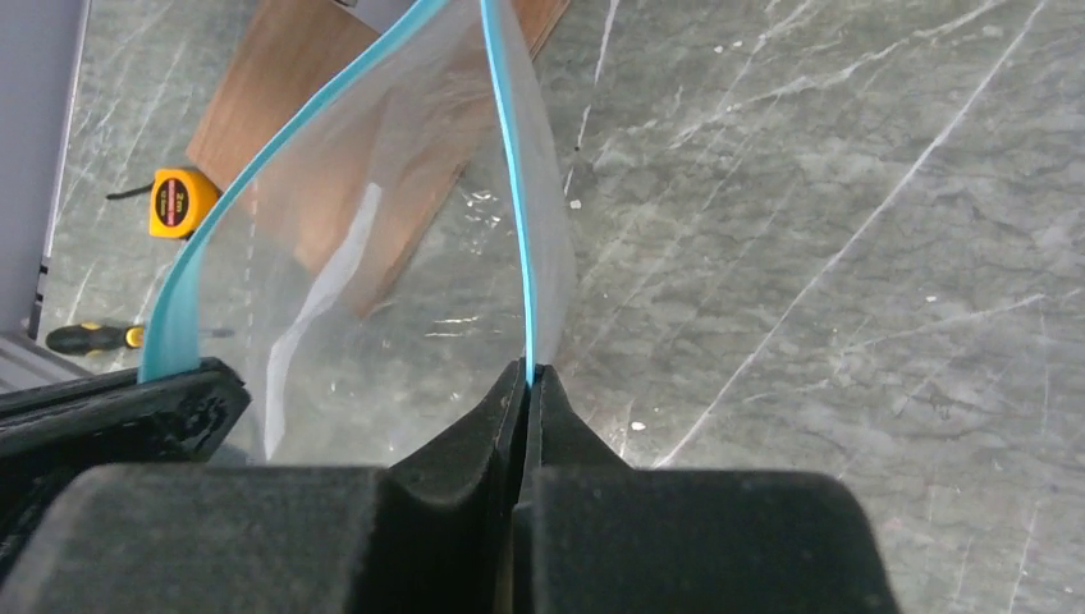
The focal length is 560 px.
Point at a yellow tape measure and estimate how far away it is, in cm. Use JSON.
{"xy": [182, 192], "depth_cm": 44.3}
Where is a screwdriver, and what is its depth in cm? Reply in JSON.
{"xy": [88, 338], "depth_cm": 48.3}
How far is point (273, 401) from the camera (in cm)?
43.9
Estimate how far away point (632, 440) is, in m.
0.340
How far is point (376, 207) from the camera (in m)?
0.398
